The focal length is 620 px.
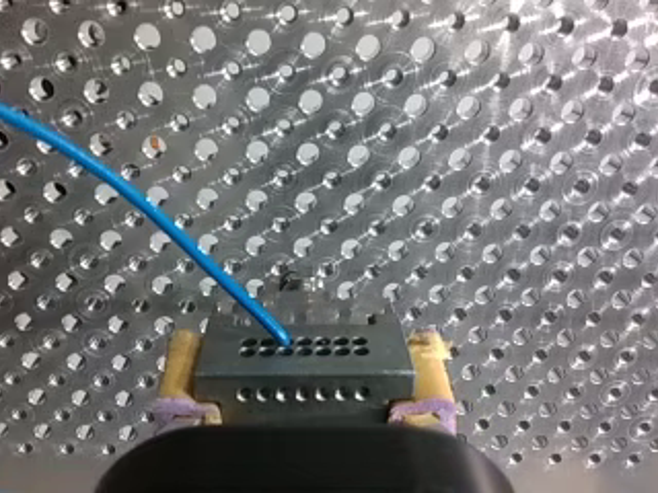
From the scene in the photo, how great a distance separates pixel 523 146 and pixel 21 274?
0.25m

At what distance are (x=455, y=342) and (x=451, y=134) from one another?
11.3 cm

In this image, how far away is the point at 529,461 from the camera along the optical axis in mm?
372

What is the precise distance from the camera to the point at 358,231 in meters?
0.30

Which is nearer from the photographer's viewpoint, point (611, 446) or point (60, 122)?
point (60, 122)

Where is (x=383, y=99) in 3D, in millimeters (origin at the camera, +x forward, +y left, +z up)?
(281, -24, 66)

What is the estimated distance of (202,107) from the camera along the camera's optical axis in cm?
27.5

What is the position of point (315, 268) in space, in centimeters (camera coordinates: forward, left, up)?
(31.0, 0.7, -1.1)

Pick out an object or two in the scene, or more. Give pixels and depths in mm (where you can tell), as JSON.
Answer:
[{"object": "perforated tabletop", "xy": [527, 206], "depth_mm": 308}, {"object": "blue cable", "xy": [124, 185]}, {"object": "dark connector", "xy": [303, 372]}]

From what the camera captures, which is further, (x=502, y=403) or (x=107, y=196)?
(x=502, y=403)

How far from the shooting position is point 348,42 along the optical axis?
27.0 centimetres

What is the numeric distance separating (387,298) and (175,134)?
0.437ft

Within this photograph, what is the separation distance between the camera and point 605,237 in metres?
0.32

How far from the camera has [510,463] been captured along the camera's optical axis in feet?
1.22

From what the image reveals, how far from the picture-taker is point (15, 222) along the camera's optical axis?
0.29 metres

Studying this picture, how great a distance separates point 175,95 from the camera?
10.71 inches

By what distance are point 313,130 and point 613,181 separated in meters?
0.15
